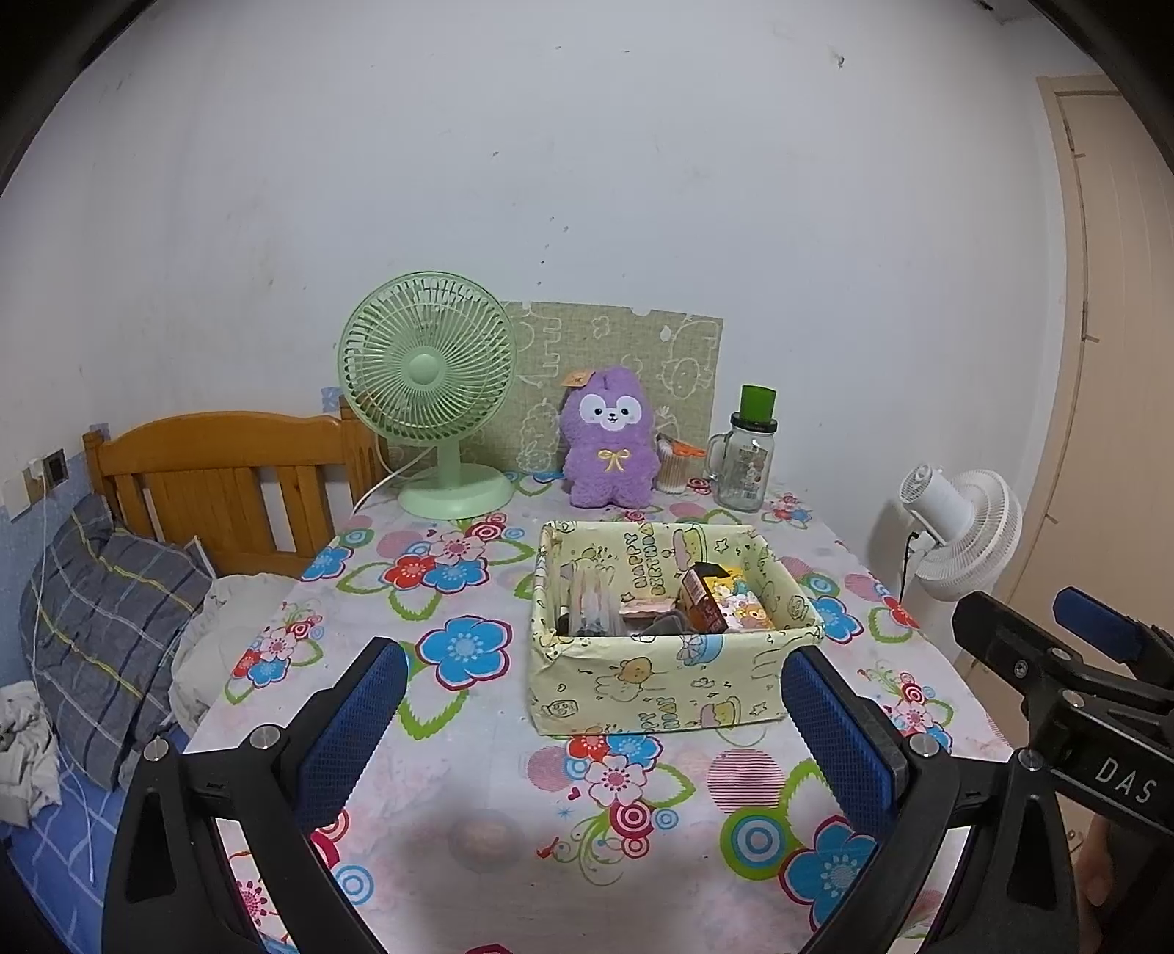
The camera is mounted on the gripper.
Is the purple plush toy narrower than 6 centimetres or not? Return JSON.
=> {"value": false}
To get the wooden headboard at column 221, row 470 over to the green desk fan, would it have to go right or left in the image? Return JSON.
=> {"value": "right"}
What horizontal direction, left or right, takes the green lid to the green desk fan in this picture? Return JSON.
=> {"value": "left"}
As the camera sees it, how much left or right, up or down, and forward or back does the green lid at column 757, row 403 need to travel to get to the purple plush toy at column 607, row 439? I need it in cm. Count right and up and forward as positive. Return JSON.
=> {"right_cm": -21.5, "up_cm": -5.2, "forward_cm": 2.7}
